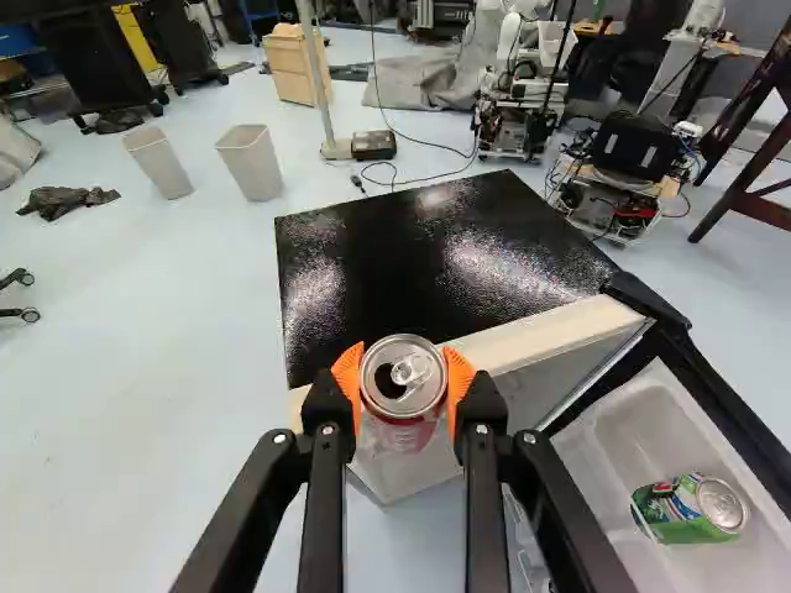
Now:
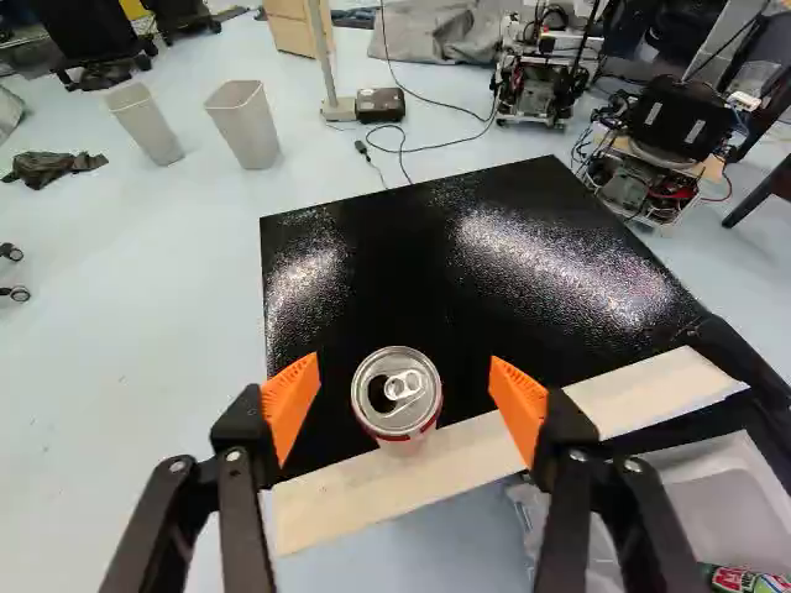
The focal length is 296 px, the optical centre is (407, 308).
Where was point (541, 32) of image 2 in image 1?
[514, 81]
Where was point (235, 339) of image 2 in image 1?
[237, 352]
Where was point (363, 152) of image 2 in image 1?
[359, 185]
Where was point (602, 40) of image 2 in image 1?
[566, 85]
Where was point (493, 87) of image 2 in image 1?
[474, 128]
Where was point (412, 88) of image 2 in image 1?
[402, 130]
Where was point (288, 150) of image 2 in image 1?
[290, 184]
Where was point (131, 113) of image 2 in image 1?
[146, 152]
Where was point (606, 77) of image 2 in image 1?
[576, 117]
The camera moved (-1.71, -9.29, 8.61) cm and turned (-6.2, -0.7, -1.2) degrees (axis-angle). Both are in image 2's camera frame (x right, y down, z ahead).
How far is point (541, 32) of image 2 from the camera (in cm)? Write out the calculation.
Match in image 1: (514, 81)
Lens distortion: small
Corrected for the turn = (514, 81) rotated by (6.2, 0.7, 1.2) degrees = (534, 27)
Parallax in x = 534 - 541 = -7 px, too small to triangulate
Depth ≈ 164.5 cm
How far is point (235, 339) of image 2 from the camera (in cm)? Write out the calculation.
Match in image 1: (237, 352)
Lens distortion: small
Corrected for the turn = (237, 352) rotated by (6.2, 0.7, 1.2) degrees = (243, 316)
Parallax in y = 316 - 339 = -23 px
Pixels from centre = 316 - 308 = 8 px
Depth = (focal length * move down - pixels from centre * move ahead) / parallax = (296 * (-9.29) - 8 * 8.61) / (-23) = (-2749.84 - 68.88) / (-23) = -2818.72 / (-23) = 122.6 cm
